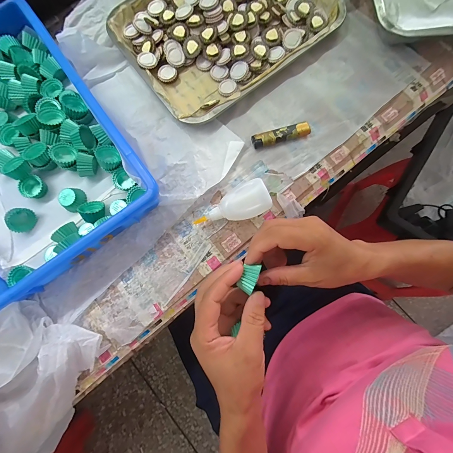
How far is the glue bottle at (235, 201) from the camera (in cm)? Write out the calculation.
Opposite edges: (193, 223), (266, 187)
True span ~ 10.7 cm
Span in pixels = sqrt((266 - 193)**2 + (223 - 187)**2) = 81 px
Focal length ~ 250 px
Distance = focal length * true span / span in pixels = 250 * 10.7 / 81 = 33.0 cm
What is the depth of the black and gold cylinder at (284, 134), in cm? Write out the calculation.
Opposite edges: (252, 143), (310, 127)
True span ~ 8.4 cm
Span in pixels = sqrt((310 - 252)**2 + (143 - 127)**2) = 60 px
Distance = focal length * true span / span in pixels = 250 * 8.4 / 60 = 35.0 cm
